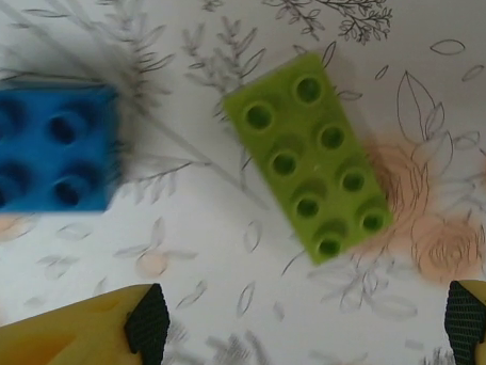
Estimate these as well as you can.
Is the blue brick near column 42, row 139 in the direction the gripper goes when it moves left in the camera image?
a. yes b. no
a
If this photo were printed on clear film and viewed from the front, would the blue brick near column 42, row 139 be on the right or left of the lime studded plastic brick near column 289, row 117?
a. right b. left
b
